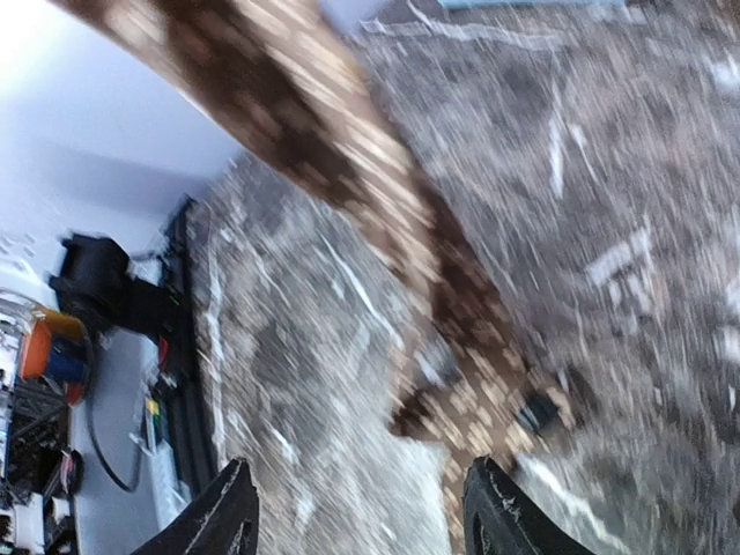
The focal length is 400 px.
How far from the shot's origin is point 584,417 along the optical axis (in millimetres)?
151

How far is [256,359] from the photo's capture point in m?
0.311

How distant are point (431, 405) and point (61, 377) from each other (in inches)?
27.65

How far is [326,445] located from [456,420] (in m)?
0.090

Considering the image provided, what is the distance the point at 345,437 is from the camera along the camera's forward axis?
0.229 meters

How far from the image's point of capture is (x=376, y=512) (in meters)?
0.196

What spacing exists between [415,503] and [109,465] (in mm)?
481

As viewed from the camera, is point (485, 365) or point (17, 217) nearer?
point (485, 365)

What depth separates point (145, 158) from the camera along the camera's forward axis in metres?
0.493

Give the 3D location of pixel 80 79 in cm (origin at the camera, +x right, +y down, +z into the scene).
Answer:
(-35.6, -25.4, 37.5)

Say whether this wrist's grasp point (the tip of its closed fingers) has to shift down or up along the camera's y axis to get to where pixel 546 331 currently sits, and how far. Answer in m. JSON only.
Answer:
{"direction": "up", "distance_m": 0.026}

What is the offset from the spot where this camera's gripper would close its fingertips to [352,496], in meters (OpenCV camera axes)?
(-0.005, 0.076, 0.115)

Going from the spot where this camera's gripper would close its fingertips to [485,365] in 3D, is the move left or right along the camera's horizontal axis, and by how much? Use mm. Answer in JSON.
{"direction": "right", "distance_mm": 62}

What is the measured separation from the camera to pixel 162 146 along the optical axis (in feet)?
1.609

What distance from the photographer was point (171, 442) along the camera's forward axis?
1.150 ft

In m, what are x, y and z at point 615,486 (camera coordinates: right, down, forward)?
(0.110, 0.089, 0.129)

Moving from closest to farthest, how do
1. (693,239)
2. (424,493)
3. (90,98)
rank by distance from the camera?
(693,239) → (424,493) → (90,98)

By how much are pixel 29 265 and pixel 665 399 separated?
1.605 ft

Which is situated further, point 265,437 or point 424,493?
point 265,437

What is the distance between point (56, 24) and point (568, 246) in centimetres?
57.2

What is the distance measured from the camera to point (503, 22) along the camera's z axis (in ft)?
0.892

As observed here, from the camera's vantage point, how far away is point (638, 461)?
12.7 cm

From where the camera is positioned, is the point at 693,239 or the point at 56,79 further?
the point at 56,79

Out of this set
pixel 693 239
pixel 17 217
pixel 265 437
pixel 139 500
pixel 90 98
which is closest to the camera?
pixel 693 239

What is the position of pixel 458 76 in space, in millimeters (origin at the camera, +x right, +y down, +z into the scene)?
(79, -160, 281)

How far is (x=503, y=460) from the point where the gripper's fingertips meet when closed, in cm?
10.6

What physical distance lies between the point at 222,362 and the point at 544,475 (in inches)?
11.07
